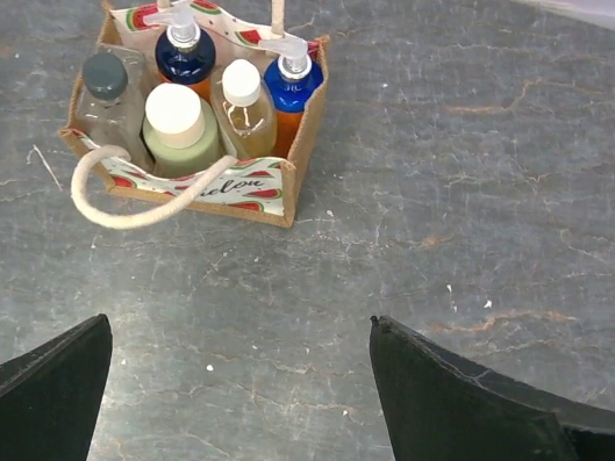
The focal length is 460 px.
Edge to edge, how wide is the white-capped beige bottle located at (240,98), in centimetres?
4.8
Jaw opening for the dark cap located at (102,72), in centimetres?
3.4
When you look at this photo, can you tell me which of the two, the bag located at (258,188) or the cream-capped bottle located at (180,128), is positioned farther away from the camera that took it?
bag
